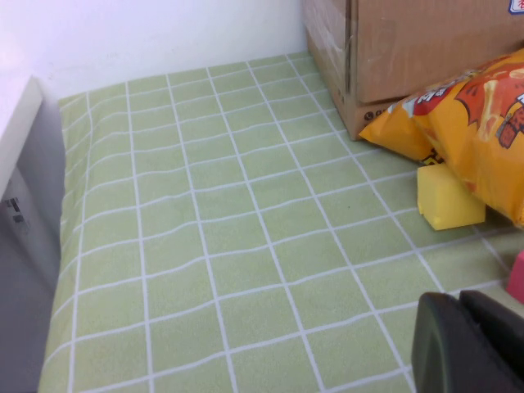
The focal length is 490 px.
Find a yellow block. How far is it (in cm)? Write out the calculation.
Position in the image: (449, 196)
Endpoints: (444, 163), (455, 227)
Span in pixels = √((455 − 444)² + (227 − 163)²) = 65 px
Physical span ≈ 4.7 cm
Distance = focal length × physical span / span in pixels = 490 × 4.7 / 65 = 35.4 cm
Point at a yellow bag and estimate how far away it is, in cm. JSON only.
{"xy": [475, 114], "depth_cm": 30.4}
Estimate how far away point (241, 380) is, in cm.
29.9
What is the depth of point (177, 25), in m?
0.59
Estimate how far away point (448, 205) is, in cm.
35.1
